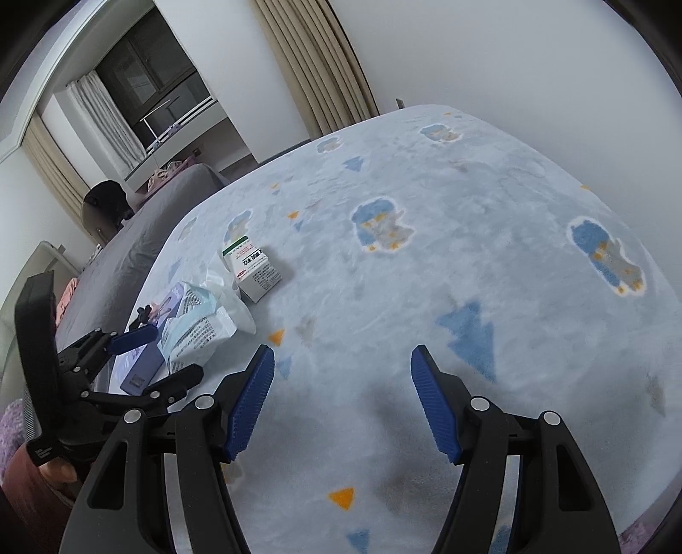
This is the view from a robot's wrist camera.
the point at (229, 142) z distance from camera - 2.147 m
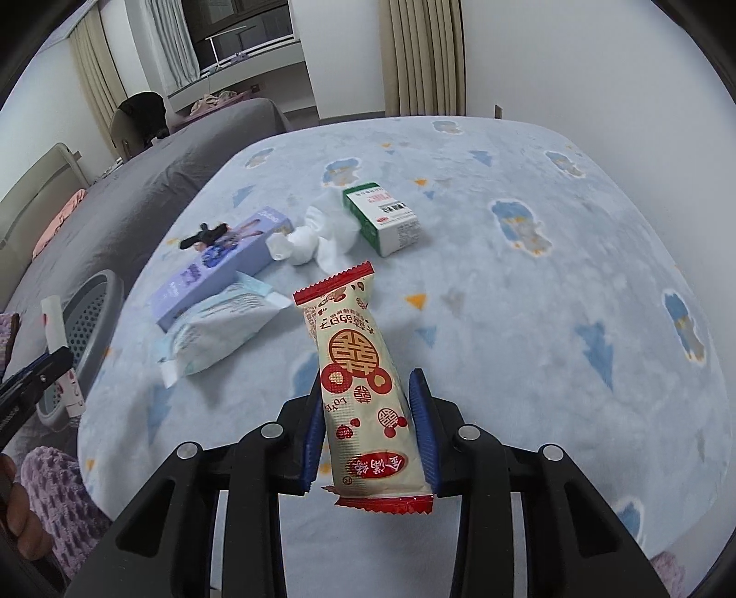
the point at (435, 502) z distance from camera - 0.126 m
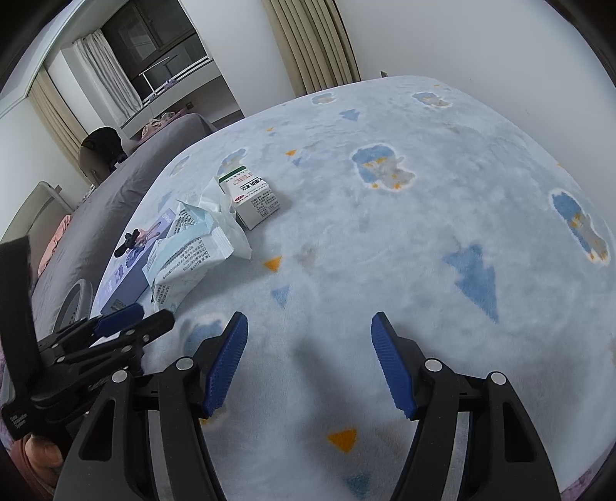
the point at (277, 408) z distance from camera - 0.120 m
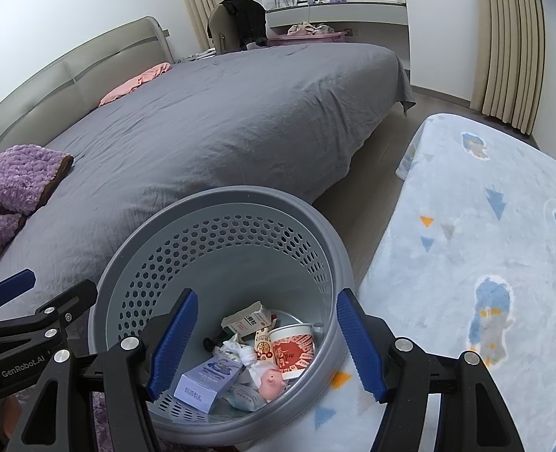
the point at (264, 337) z distance from camera - 0.382 m
